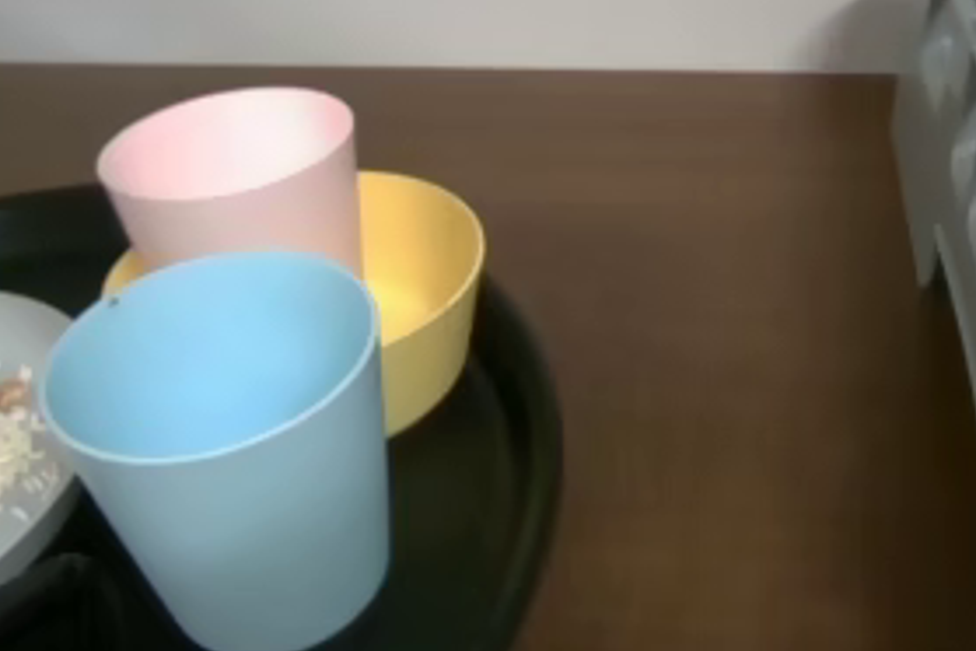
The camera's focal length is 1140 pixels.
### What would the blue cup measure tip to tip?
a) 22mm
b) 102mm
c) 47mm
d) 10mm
b)

